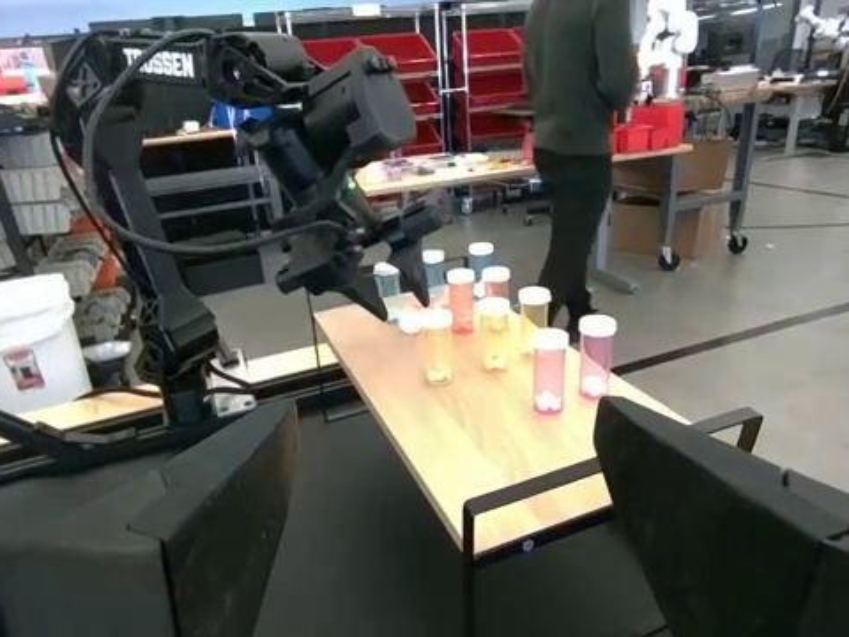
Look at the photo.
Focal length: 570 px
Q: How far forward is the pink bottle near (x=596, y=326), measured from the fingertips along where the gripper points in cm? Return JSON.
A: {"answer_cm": 30.2}
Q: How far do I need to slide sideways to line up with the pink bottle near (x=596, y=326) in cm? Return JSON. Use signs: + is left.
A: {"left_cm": -14.3}
